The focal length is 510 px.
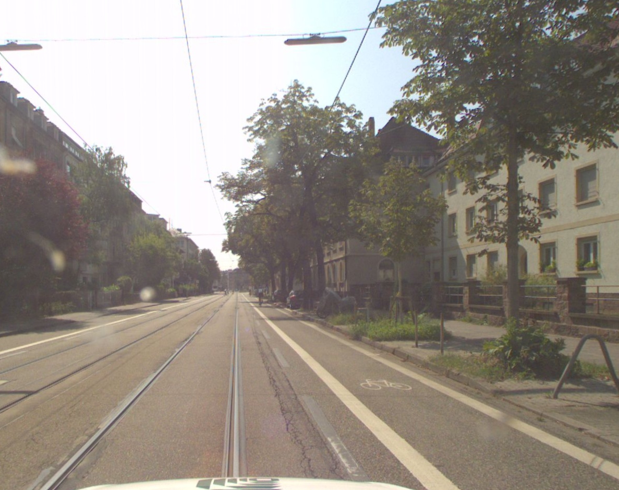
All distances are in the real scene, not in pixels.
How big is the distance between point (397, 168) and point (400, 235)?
2402 mm

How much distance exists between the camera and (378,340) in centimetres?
1443

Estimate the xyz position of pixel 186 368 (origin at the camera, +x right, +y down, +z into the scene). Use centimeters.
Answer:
(-247, 240, 956)

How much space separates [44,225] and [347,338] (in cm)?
1587

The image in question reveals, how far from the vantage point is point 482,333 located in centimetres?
1624

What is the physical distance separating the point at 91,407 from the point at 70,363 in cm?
436

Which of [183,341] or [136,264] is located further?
[136,264]

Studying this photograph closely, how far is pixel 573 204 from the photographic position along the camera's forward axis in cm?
2481

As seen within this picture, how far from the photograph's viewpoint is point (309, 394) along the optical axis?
24.1 feet

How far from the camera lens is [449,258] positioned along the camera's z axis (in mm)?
37654

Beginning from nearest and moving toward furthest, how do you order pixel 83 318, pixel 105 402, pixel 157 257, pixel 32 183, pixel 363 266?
pixel 105 402 → pixel 32 183 → pixel 83 318 → pixel 363 266 → pixel 157 257

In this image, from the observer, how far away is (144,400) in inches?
261

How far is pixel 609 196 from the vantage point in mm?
22685

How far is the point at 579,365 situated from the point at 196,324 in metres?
15.7

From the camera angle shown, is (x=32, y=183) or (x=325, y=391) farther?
(x=32, y=183)

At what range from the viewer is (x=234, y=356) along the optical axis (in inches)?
457

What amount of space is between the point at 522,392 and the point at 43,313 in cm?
2598

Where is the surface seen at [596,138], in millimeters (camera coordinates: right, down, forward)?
(5225, -1911, 10648)

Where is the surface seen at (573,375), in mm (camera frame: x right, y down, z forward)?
(4222, 2148, 8947)

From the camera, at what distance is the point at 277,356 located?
1148cm

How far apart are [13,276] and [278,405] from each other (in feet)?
68.1

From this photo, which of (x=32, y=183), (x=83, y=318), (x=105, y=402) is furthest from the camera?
(x=83, y=318)

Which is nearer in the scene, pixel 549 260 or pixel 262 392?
pixel 262 392
